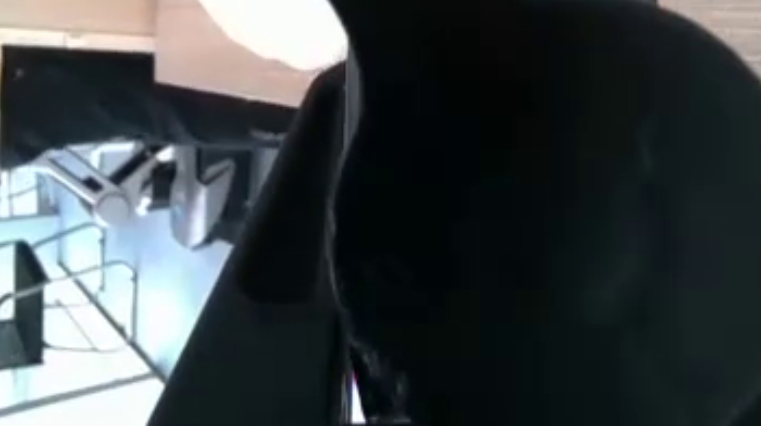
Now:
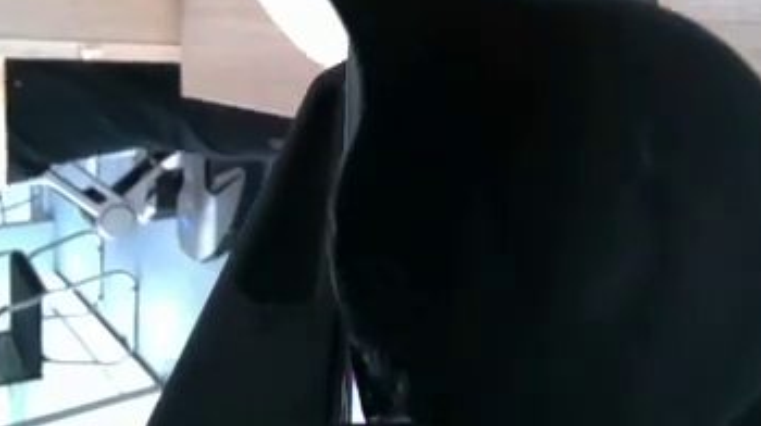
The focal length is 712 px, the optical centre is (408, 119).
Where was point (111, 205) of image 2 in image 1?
[108, 193]
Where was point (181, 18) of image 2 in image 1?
[156, 12]
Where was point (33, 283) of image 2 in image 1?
[36, 272]
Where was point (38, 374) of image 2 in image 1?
[39, 360]
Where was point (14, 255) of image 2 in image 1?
[18, 245]
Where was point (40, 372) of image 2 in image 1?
[41, 358]
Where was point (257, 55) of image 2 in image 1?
[213, 43]
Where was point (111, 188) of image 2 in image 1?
[108, 177]
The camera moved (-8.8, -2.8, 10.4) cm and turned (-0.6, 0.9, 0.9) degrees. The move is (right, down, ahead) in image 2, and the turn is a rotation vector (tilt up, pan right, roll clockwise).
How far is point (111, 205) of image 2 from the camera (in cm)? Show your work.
Match in image 1: (108, 193)
Lens distortion: small
Corrected for the turn = (108, 193) rotated by (0.6, -0.9, -0.9) degrees = (96, 191)
Disparity in x = 96 - 111 = -15 px
Pixels from centre = 96 - 408 = -312 px
Depth = (focal length * move right - pixels from centre * move ahead) / disparity = (712 * (-8.8) - (-312) * 10.4) / (-15) = (-6265.6 - (-3244.8)) / (-15) = -3020.8 / (-15) = 201.4 cm
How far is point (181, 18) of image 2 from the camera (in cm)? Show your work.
Match in image 1: (156, 12)
Lens distortion: small
Corrected for the turn = (156, 12) rotated by (0.6, -0.9, -0.9) degrees = (141, 8)
Disparity in x = 141 - 181 = -40 px
Pixels from centre = 141 - 408 = -267 px
Depth = (focal length * move right - pixels from centre * move ahead) / disparity = (712 * (-8.8) - (-267) * 10.4) / (-40) = (-6265.6 - (-2776.8)) / (-40) = -3488.8 / (-40) = 87.2 cm
